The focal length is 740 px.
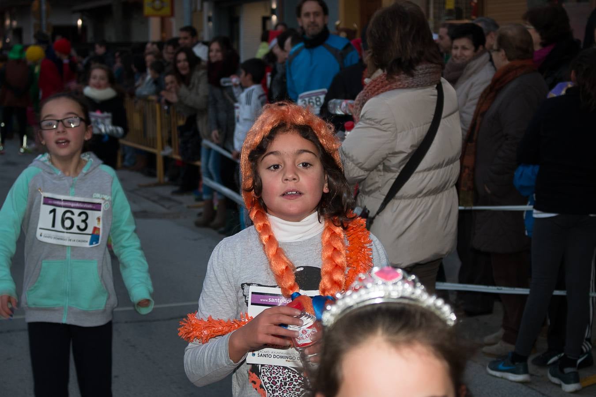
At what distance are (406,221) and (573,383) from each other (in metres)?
1.54

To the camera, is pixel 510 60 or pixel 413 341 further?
pixel 510 60

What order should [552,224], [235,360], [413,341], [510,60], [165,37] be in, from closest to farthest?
1. [413,341]
2. [235,360]
3. [552,224]
4. [510,60]
5. [165,37]

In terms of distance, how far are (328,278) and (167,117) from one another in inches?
385

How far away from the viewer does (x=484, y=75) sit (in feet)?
19.1

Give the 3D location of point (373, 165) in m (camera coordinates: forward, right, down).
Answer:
(3.86, 0.40, -0.17)

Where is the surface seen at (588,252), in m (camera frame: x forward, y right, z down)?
(4.36, 1.71, 0.32)

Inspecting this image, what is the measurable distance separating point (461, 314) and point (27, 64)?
13730 millimetres

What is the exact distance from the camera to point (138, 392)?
4.64 metres

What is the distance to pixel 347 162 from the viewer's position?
381 centimetres

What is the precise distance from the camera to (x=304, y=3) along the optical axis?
666cm

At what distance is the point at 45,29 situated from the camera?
98.6 feet

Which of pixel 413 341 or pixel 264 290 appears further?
pixel 264 290

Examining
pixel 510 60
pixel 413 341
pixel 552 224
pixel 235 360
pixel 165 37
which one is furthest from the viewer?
pixel 165 37

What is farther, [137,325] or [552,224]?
[137,325]

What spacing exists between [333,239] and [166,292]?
447 centimetres

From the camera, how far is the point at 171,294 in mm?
6570

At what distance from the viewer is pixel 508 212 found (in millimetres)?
5148

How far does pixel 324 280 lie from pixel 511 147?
2.97m

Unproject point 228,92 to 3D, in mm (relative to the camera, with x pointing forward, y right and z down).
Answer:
(8797, -833, -1263)

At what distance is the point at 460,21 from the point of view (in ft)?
32.3

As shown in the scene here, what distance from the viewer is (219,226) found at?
8922 mm

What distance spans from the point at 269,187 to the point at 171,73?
8109mm
